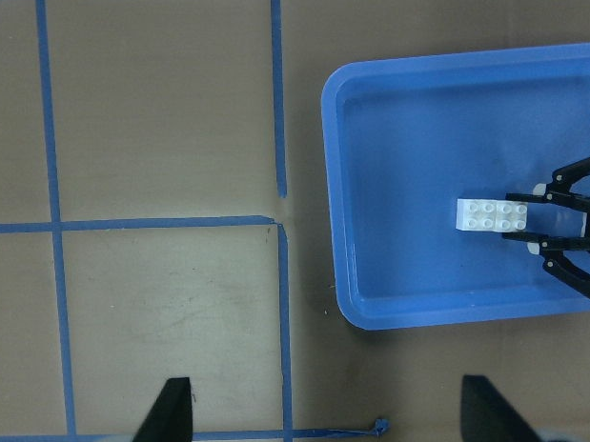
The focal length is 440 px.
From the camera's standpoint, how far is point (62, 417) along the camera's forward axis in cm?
49.6

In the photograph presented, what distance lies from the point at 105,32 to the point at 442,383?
52.1 centimetres

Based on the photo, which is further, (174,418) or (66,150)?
(66,150)

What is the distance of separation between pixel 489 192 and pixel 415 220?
0.08 m

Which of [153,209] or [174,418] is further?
[153,209]

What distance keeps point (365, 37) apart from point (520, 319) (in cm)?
34.6

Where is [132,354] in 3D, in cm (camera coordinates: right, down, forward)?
(-18.1, 14.8, 48.9)

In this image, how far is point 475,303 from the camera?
1.491 ft

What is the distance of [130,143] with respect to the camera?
0.47 m

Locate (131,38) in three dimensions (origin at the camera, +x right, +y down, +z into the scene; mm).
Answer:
(-170, -189, 456)

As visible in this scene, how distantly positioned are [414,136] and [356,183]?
3.02 inches

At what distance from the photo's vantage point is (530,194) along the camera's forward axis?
0.45 m

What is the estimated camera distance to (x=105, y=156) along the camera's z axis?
468mm

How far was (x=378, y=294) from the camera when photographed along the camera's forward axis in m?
0.48

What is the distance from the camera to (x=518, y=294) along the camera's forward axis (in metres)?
0.46

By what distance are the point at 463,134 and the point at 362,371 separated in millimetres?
278

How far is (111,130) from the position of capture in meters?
0.47

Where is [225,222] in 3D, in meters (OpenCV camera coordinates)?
(-0.075, 0.002, 0.474)

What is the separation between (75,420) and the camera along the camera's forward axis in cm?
49.6

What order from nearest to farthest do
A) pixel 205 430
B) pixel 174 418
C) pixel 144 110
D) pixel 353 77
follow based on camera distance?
1. pixel 174 418
2. pixel 353 77
3. pixel 144 110
4. pixel 205 430

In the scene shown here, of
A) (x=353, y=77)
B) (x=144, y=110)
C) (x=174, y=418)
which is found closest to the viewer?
(x=174, y=418)

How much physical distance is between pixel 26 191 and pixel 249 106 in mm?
257

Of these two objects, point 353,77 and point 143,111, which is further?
point 143,111
